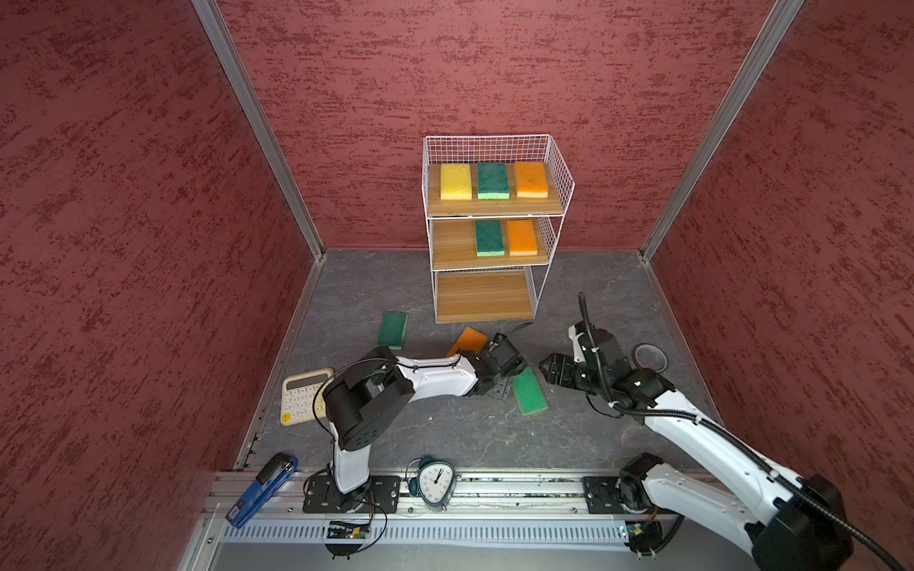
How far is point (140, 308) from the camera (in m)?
0.591
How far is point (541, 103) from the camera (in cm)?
86.1
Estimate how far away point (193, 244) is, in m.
0.706
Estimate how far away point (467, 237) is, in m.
0.924
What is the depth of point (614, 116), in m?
0.890
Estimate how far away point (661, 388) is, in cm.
56.1
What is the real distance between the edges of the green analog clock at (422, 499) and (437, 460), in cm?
8.0
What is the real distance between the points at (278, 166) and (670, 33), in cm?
103.9
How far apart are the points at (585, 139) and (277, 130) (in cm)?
83.9
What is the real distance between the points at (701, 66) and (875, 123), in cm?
36.3
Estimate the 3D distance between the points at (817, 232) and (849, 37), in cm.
34.2
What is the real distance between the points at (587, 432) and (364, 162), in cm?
95.1
